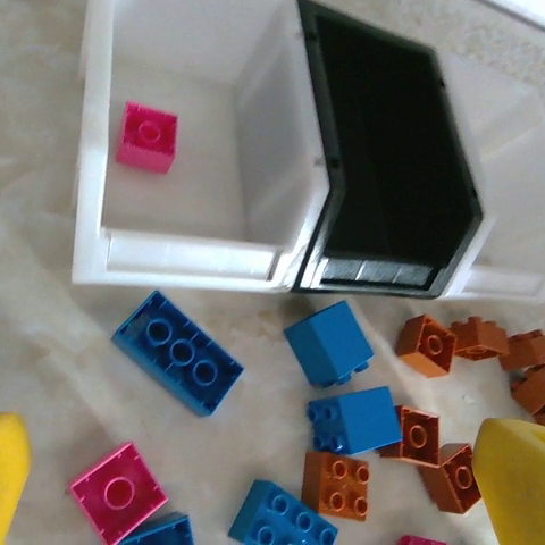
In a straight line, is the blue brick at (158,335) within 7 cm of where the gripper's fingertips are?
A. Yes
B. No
B.
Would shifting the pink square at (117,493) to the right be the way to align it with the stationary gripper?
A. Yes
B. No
A.
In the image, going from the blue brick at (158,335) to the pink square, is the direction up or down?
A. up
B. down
B.
